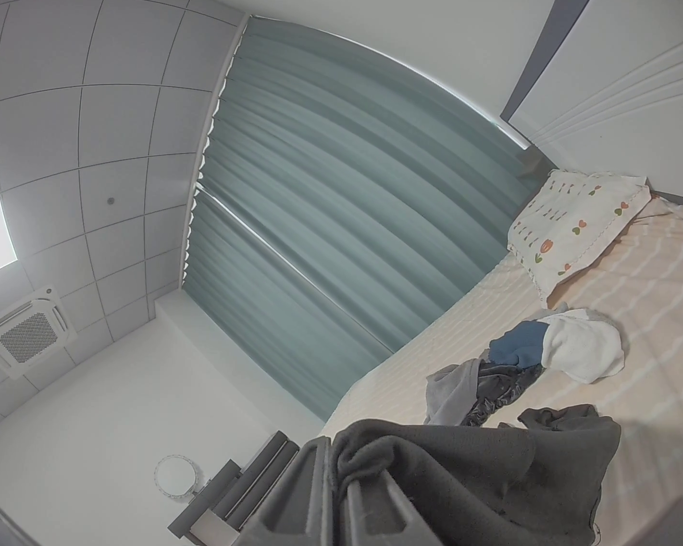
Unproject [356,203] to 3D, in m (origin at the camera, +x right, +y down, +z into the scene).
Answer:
(0.108, -0.485, 1.729)

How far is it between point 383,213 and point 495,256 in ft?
2.54

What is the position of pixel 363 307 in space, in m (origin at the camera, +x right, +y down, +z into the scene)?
(0.180, 0.278, 1.996)

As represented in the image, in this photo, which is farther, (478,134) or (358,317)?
(358,317)

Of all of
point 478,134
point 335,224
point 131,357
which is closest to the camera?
point 478,134

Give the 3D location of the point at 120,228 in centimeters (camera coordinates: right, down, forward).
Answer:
(-202.7, -48.9, 181.5)

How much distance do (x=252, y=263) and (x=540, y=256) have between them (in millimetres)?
2273

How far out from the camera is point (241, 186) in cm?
210.2

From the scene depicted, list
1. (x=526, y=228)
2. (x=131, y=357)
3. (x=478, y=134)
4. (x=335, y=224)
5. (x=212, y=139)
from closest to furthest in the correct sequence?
(x=526, y=228) < (x=478, y=134) < (x=335, y=224) < (x=212, y=139) < (x=131, y=357)

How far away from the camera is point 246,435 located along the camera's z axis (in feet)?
8.29

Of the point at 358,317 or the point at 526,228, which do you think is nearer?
the point at 526,228

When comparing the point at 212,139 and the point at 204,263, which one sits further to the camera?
the point at 204,263

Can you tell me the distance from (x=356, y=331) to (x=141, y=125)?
8.024 feet

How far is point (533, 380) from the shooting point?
1.418 feet

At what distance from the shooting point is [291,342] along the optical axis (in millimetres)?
2532

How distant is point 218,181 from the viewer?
7.219 feet

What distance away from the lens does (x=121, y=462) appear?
5.250 feet

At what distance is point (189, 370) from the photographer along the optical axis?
2754 mm

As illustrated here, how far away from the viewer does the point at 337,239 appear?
6.202 ft

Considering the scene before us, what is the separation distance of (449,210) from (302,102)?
49.44 inches

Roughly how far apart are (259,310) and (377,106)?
7.100 feet

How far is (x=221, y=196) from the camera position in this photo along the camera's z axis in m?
2.25

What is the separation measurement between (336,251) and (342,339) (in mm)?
815
